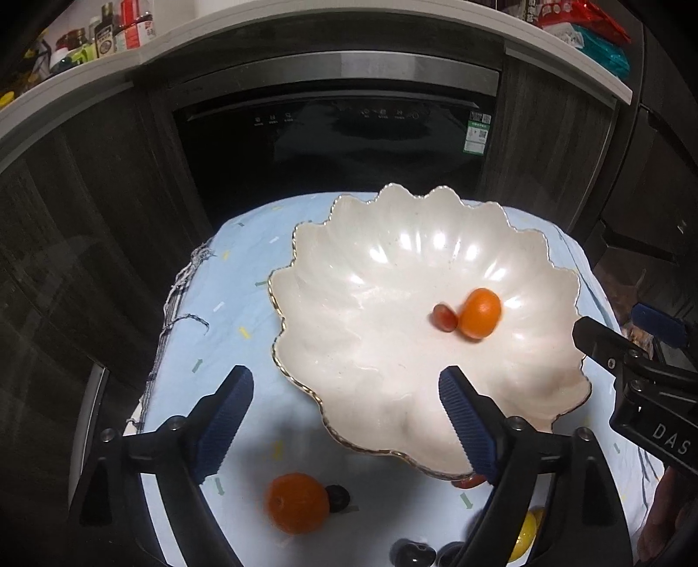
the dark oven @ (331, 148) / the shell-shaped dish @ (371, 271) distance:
0.290 m
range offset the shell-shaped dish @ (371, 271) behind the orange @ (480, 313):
0.082 m
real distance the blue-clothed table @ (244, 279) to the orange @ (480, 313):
0.241 m
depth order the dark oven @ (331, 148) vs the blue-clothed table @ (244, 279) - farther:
the dark oven
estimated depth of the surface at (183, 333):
0.237 m
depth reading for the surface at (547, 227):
0.324 m
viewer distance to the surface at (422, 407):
0.190 m
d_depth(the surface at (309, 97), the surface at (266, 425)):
0.156 m
